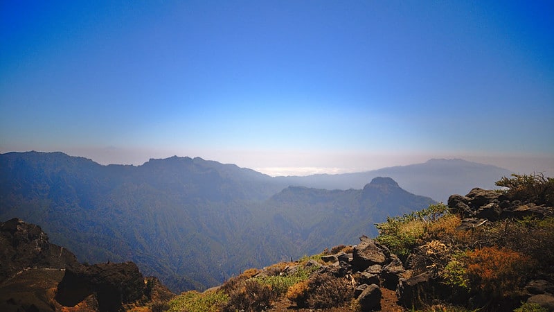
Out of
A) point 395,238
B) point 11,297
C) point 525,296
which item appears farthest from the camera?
point 11,297

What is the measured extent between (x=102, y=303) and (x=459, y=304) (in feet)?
124

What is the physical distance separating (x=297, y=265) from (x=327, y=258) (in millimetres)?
2226

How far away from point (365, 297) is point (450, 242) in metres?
3.96

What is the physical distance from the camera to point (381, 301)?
8352 millimetres

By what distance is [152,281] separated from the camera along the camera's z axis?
3488 centimetres

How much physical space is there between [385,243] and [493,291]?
6.09m

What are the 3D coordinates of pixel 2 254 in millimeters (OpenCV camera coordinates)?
(-56465, 20293, 48062)

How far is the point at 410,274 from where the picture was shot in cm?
880

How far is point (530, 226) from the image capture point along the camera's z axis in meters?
8.91

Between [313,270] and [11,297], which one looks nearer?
[313,270]

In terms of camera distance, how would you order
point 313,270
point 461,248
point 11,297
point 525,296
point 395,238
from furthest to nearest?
point 11,297
point 313,270
point 395,238
point 461,248
point 525,296

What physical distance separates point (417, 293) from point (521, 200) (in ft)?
27.2

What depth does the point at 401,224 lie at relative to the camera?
1254 cm

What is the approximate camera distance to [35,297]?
91.1 ft

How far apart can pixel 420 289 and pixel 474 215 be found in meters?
7.06

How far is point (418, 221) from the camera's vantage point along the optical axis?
12.1m

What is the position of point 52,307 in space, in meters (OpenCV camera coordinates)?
(-26.10, 17.57, 27.14)

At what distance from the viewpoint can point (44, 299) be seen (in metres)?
27.8

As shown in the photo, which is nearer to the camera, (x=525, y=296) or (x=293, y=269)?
(x=525, y=296)

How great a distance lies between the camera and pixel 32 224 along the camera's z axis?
204ft

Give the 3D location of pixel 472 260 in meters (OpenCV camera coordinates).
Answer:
(6.09, 3.25, 7.28)

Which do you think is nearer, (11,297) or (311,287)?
(311,287)
